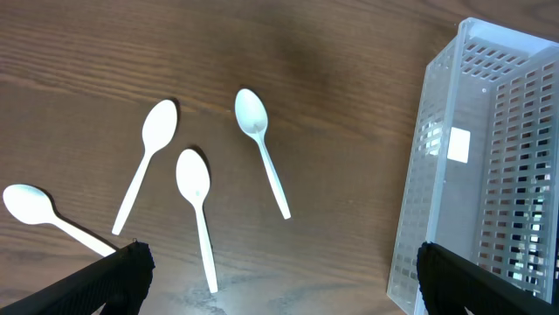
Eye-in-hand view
1. Side offset from my fingertips to the white plastic spoon at x=160, y=125, in m?
0.15 left
2. Looking at this frame, should the TCP go left to align with the white perforated container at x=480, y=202?
nope
3. Depth to the white plastic spoon at x=160, y=125, please. Report lengths in m. Number only.
0.35
